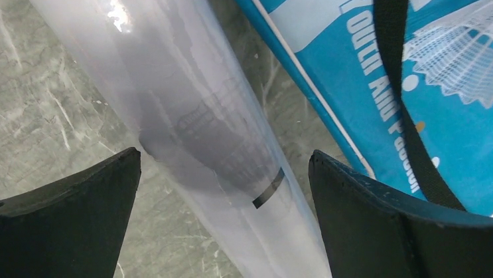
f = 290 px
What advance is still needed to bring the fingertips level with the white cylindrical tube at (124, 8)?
0.7 inches.
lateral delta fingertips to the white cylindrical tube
Left 1.4 inches.
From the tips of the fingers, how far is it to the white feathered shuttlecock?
6.7 inches.
